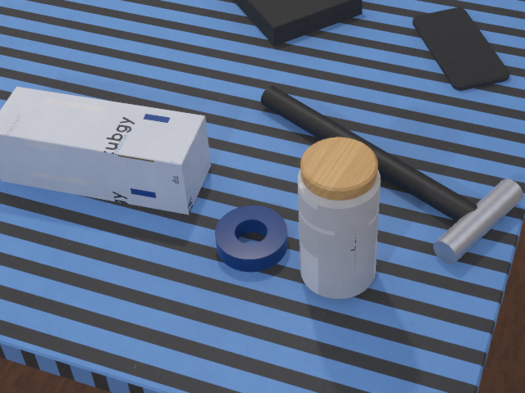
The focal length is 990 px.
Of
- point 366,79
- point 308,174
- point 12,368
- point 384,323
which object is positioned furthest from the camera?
point 12,368

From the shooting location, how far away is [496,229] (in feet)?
3.198

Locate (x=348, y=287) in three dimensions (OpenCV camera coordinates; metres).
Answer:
(0.078, 0.083, 0.907)

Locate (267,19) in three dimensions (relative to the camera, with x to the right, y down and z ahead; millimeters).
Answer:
(6, -212, 1184)

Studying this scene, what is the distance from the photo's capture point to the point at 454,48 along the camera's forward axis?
116.0 centimetres

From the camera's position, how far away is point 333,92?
3.705 feet

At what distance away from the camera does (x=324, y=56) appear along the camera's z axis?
1175 millimetres

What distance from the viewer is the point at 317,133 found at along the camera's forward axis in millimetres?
1061

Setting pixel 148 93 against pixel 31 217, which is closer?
pixel 31 217

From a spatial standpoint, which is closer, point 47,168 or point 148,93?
point 47,168

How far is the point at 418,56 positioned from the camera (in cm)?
116.6

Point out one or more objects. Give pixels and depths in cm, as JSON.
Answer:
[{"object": "phone", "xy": [460, 49], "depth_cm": 115.8}]

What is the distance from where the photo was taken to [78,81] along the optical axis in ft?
3.820

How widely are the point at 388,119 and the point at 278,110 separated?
121 mm

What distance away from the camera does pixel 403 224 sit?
98.5 centimetres

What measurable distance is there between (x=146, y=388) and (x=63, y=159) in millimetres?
262

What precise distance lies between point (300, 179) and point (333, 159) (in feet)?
0.111

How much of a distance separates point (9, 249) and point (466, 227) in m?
0.448
